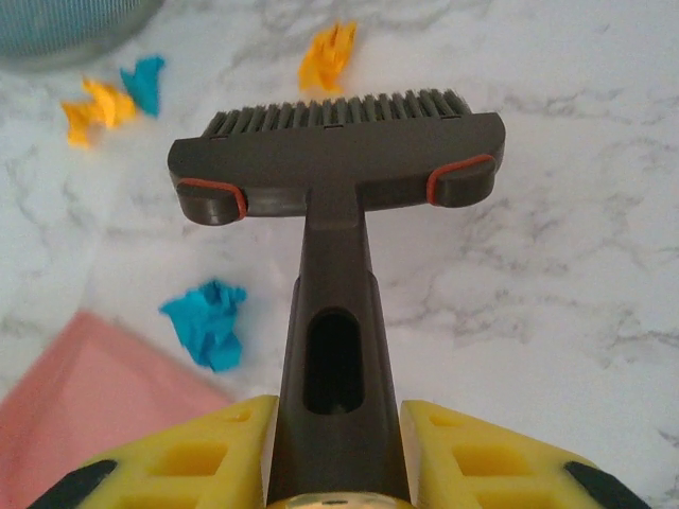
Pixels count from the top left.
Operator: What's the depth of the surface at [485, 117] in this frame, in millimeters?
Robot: Its depth is about 178mm.
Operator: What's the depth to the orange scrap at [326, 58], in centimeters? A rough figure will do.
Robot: It's about 29cm away.
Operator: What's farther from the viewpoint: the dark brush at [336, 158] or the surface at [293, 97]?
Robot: Farther: the surface at [293, 97]
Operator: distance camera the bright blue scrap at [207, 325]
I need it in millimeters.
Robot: Close to 257mm.
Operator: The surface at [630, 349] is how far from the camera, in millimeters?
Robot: The surface at [630, 349] sits about 252mm away.
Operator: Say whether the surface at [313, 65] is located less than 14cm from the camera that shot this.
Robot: no
